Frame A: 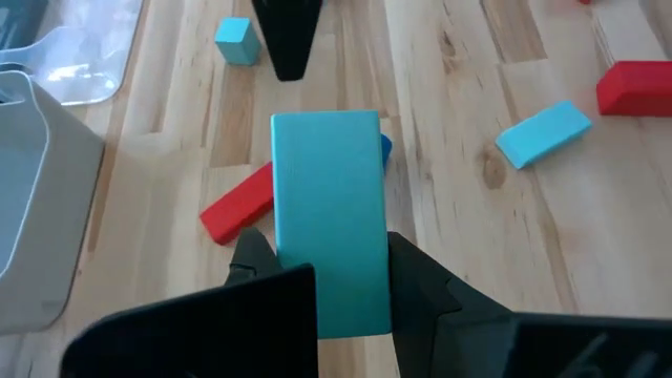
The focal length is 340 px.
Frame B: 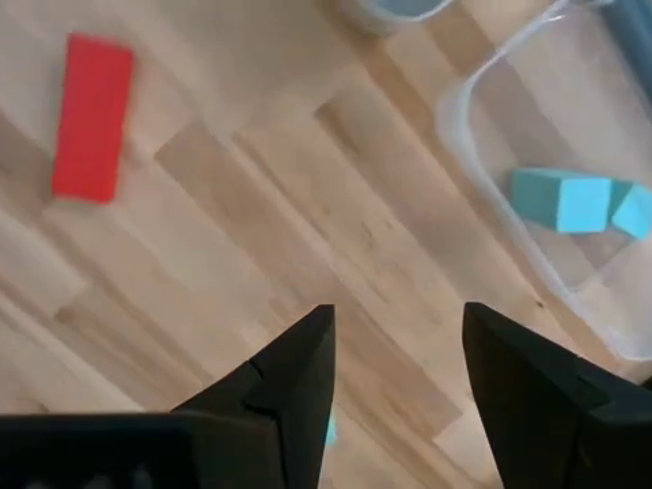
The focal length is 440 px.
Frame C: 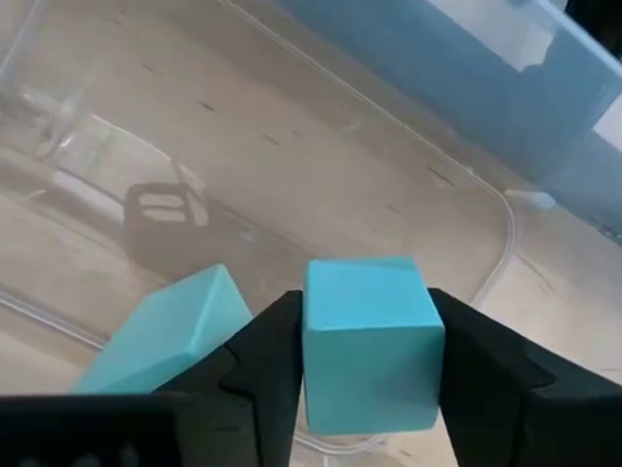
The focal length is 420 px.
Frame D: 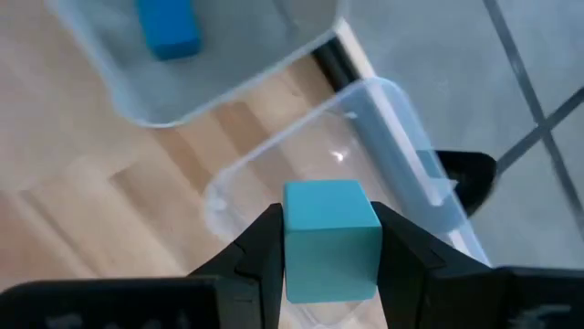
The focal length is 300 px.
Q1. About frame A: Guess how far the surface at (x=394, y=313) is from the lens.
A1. The camera sees the surface at (x=394, y=313) at a depth of 9.1 centimeters.

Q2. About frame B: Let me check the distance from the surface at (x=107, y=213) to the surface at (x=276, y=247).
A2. The direct distance between the surface at (x=107, y=213) and the surface at (x=276, y=247) works out to 10.7 centimeters.

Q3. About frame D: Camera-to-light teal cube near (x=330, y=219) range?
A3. The camera sees the light teal cube near (x=330, y=219) at a depth of 8.7 centimeters.

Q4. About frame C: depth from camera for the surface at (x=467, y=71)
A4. The estimated depth of the surface at (x=467, y=71) from the camera is 14.1 centimeters.

